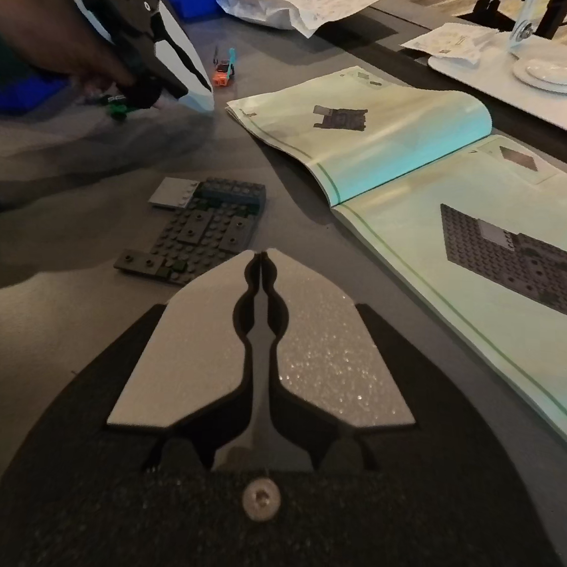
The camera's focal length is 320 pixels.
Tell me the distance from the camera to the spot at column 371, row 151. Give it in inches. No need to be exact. 10 inches
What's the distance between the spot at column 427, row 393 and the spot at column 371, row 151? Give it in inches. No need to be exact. 9 inches
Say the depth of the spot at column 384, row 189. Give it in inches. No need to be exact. 10 inches
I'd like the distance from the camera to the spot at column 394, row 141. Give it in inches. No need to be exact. 10 inches
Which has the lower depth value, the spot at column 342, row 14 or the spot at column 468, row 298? the spot at column 468, row 298
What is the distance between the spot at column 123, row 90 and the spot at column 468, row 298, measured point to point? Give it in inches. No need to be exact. 12 inches
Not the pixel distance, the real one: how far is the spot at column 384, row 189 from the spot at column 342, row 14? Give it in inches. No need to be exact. 13 inches
